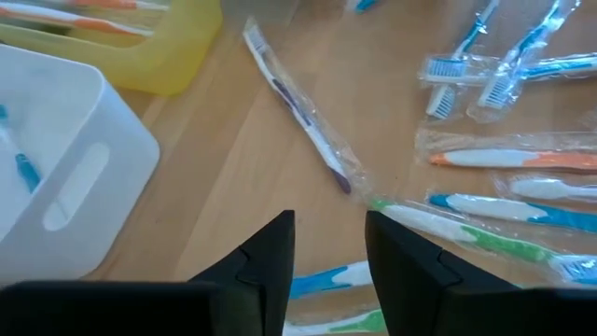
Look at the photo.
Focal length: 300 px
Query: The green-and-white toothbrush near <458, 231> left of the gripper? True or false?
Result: false
